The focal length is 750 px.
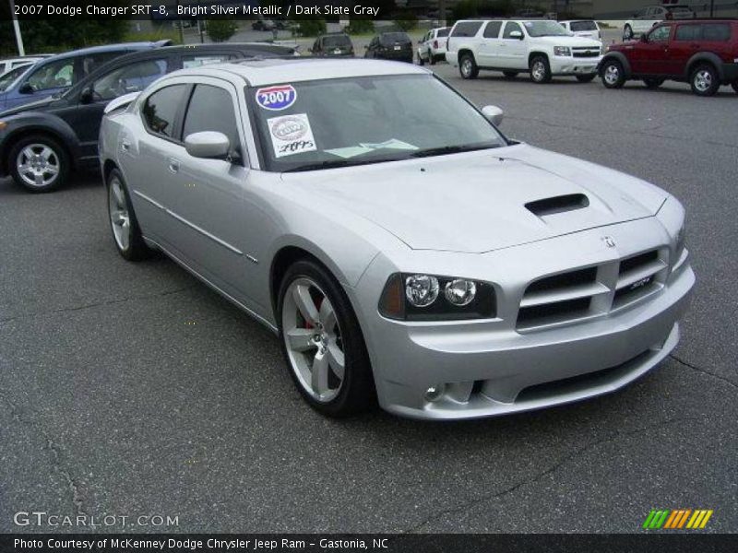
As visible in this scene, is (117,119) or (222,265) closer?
(222,265)

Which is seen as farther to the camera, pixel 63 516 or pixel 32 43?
pixel 32 43

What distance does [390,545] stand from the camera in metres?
2.73

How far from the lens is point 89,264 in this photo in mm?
6379

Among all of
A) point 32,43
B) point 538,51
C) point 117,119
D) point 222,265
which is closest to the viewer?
point 222,265

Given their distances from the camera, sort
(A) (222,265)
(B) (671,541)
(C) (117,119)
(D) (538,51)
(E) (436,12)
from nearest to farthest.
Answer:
(B) (671,541), (A) (222,265), (C) (117,119), (D) (538,51), (E) (436,12)

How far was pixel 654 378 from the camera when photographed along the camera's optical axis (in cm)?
384

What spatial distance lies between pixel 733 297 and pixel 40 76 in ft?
34.4

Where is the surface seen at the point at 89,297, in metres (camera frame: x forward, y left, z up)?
(5.53, 2.06, -0.15)

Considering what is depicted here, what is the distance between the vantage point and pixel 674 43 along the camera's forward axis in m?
17.5

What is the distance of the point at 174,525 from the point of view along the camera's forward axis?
287 centimetres

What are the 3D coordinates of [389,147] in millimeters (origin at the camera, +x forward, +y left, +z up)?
(4242, -117, 725)

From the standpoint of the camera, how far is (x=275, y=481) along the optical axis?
312 cm

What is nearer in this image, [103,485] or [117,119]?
[103,485]

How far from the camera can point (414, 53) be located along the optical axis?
4041 cm

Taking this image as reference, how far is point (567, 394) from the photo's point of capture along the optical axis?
10.4 ft

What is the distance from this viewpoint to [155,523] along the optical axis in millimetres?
2887

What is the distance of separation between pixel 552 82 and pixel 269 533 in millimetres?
21405

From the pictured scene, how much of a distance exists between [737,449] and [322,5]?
177 ft

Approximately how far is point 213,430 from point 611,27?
178 ft

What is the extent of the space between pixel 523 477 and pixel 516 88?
19.1 metres

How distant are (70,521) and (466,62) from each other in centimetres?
2361

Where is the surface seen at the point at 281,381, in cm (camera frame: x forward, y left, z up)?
(404, 47, -56)
